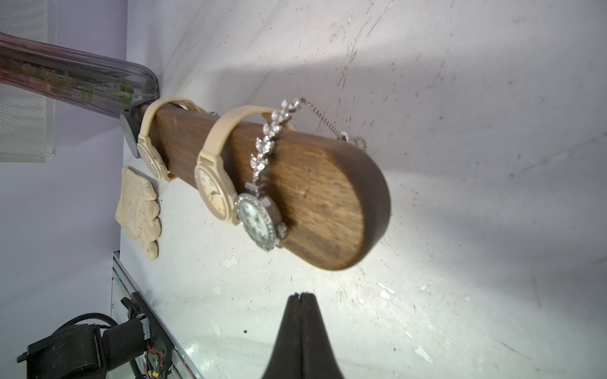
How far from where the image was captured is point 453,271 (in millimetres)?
123

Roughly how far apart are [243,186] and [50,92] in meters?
0.412

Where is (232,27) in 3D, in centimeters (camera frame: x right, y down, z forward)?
(-8.0, -17.7, 25.5)

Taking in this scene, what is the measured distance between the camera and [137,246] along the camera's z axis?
47.3 cm

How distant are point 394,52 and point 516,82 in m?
0.068

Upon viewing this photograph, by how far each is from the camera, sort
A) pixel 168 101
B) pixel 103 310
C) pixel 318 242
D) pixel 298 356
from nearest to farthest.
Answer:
1. pixel 298 356
2. pixel 318 242
3. pixel 168 101
4. pixel 103 310

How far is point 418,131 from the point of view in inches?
5.27

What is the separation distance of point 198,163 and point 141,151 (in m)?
0.106

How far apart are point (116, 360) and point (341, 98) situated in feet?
1.707

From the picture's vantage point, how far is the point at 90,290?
1.930ft

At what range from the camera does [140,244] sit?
433mm

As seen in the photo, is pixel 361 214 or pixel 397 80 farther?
pixel 397 80

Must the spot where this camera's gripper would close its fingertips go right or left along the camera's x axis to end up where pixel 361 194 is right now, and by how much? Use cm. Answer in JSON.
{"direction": "right", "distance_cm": 2.0}

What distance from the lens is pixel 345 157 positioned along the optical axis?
76 millimetres

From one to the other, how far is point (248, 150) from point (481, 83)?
129mm

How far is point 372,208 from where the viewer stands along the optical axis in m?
0.072

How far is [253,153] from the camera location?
0.098 metres

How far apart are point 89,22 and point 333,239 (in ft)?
2.532

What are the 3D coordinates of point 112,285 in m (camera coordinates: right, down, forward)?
(-0.548, 0.275, 0.621)

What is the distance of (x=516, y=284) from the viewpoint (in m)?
0.107

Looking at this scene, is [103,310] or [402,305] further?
[103,310]

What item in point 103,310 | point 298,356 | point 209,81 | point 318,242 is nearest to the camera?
point 298,356

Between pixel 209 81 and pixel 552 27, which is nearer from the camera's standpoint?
pixel 552 27

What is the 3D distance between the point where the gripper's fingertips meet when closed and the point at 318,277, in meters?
0.088

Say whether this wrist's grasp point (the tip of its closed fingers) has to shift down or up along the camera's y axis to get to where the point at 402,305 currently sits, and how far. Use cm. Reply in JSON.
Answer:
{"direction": "down", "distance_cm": 2.3}

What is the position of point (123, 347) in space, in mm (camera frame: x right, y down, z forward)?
(-306, 263, 368)

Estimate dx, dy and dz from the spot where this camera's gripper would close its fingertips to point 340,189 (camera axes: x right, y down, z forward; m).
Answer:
(0.014, -0.049, -0.022)
